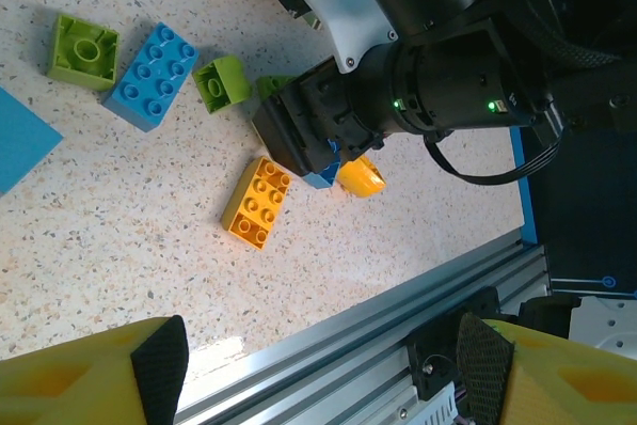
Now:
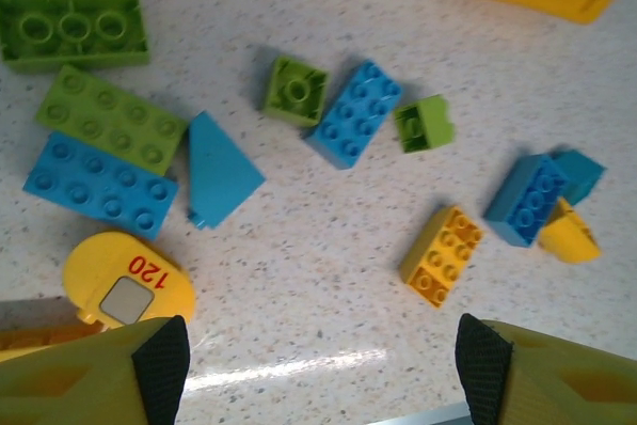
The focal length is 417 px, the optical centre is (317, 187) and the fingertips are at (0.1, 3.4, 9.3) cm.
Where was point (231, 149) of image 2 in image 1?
[15, 109]
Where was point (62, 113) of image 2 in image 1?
out of view
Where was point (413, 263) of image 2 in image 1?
[232, 211]
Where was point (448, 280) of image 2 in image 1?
[266, 222]
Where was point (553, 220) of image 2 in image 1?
[347, 161]
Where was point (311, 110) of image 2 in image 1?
[105, 71]
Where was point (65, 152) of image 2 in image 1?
out of view
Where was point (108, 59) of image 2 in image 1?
out of view
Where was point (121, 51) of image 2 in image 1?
out of view
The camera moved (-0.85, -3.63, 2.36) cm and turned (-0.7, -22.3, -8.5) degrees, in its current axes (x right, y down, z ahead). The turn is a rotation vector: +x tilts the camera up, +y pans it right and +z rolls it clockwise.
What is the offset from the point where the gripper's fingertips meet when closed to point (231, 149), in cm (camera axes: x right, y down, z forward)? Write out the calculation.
Match in image 1: (15, 109)
Lens distortion: small
Without the rotation = (15, 109) rotated by (0.7, 22.3, 8.5) degrees = (227, 91)
Parallax in y = 91 - 149 = -58 px
Pixels from centre = 91 - 187 = -96 px
Depth = (focal length × move down - pixels from centre × move ahead) / parallax = (417 × (-3.63) - (-96) × 2.36) / (-58) = (-1513.71 - (-226.56)) / (-58) = -1287.15 / (-58) = 22.2 cm
Right of the camera = (x - centre x) × depth / focal length = (231 - 317) × 22.2 / 417 = -4.6 cm
Down from the camera = (y - centre y) × depth / focal length = (149 - 187) × 22.2 / 417 = -2.0 cm
Offset = (right, down, depth) - fingertips = (-4.6, -2.0, 22.2) - (0.1, 3.4, 9.3) = (-4.7, -5.4, 12.9) cm
Between the fingers? no
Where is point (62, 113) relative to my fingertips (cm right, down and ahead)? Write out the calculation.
Match in image 1: out of view, so can't triangulate
Estimated depth ≈ 19.6 cm
Right of the camera ≈ -12.2 cm
Down from the camera ≈ -3.5 cm
Offset = (right, down, depth) - fingertips = (-12.2, -3.5, 19.6) - (0.1, 3.4, 9.3) = (-12.3, -6.9, 10.3) cm
Between the fingers? no
